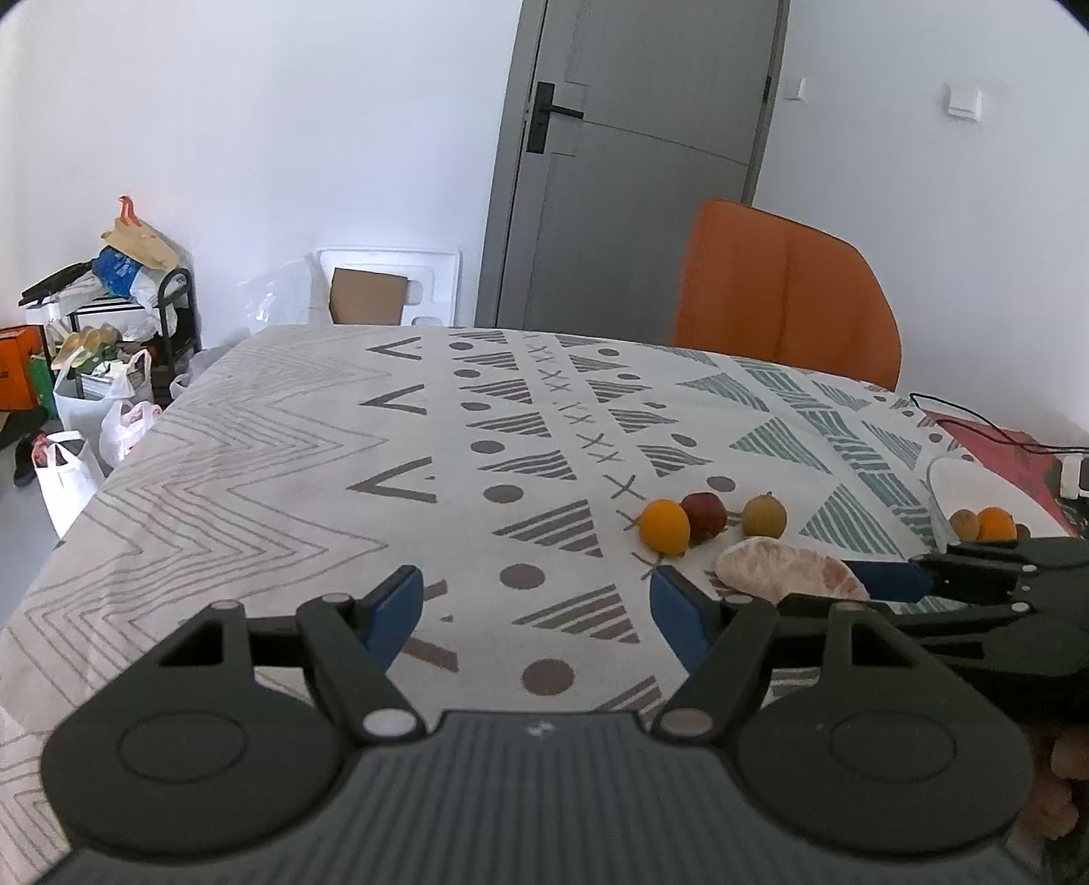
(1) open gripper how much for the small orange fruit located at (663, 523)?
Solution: 2.4 centimetres
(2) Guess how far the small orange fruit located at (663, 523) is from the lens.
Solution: 22.5 centimetres
